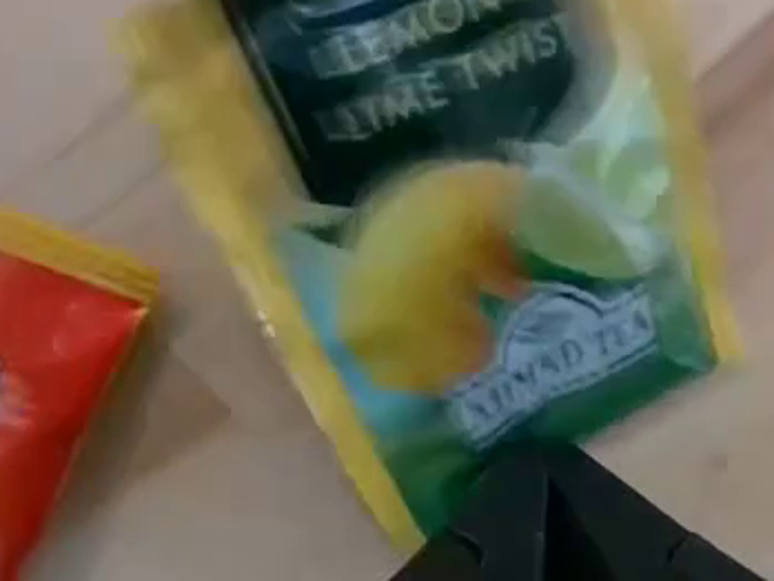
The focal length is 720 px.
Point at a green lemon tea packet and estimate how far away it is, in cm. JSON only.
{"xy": [418, 100], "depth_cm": 8.6}
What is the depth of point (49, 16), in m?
0.079
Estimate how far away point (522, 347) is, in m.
0.098
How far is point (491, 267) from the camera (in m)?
0.094
